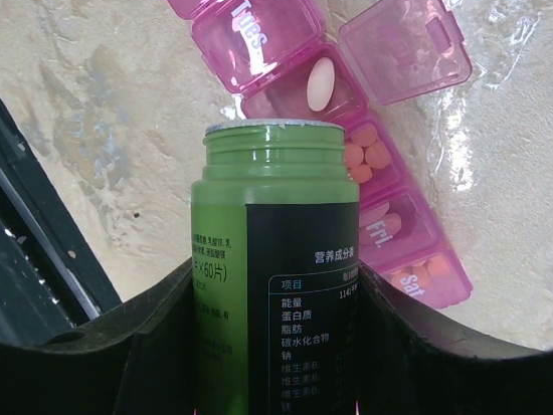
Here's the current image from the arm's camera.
**If you measured straight from the green bottle at pixel [272, 270] to the spot at [219, 386] with a ruler, what would you get? Roughly is fine. Spell it out.**
Thirty-five millimetres.

**Give the depth of the green bottle at pixel [272, 270] relative to the camera. Roughly is fine. Spell it out.**
Ninety-four millimetres.

**does the spot at [293, 129] exceed 40 millimetres in distance from the camera**
Yes.

**I need to know: is the spot at [219, 386] over 50 millimetres from the camera?**
Yes.

**Determine whether the spot at [186, 200] is positioned at a distance of less than 80 millimetres from the camera.**
No.

**Range to the spot at [100, 152]? Roughly is fine. Spell it out.**
One hundred eighty-seven millimetres.

